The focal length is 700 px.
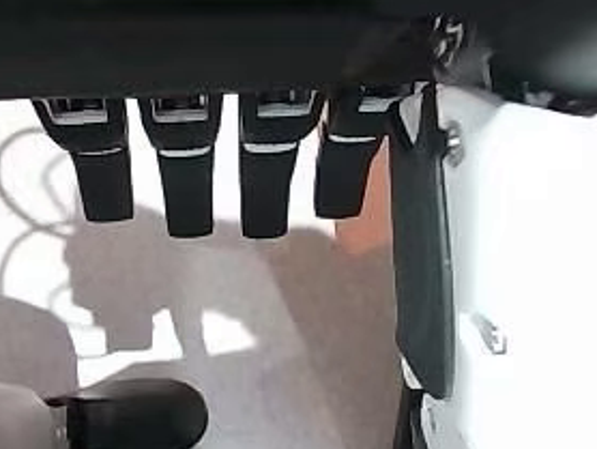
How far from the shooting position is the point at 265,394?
521mm

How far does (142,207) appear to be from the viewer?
523mm

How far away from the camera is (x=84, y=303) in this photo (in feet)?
1.630

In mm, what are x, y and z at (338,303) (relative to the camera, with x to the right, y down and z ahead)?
(32, 63, 552)

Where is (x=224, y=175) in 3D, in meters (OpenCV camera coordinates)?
(-0.058, -0.038, 0.547)

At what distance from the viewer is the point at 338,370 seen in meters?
0.541

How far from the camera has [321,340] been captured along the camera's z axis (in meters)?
0.542

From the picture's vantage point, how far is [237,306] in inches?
20.83

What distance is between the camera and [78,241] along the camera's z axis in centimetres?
50.4

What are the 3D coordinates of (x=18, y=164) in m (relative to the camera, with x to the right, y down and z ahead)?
(-0.207, -0.045, 0.503)

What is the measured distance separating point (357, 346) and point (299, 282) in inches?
2.69

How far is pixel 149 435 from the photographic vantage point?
1.539ft

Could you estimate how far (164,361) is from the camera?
0.505m
